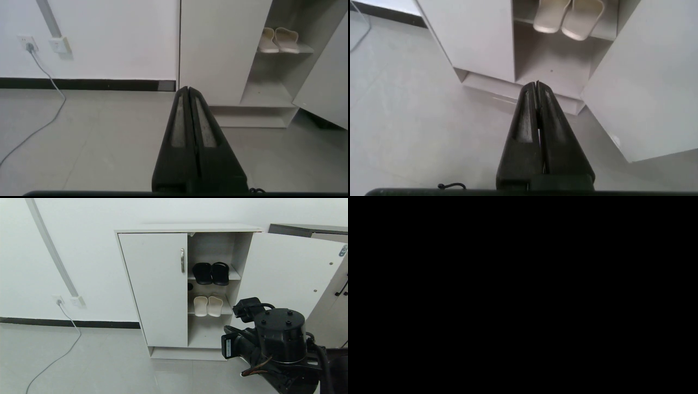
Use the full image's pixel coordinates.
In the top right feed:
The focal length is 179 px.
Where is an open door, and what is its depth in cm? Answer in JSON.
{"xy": [654, 81], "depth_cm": 39.4}
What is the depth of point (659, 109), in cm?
40.9
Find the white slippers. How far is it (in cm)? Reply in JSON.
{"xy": [570, 16], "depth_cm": 52.5}
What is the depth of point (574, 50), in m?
0.792
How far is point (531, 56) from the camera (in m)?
0.775
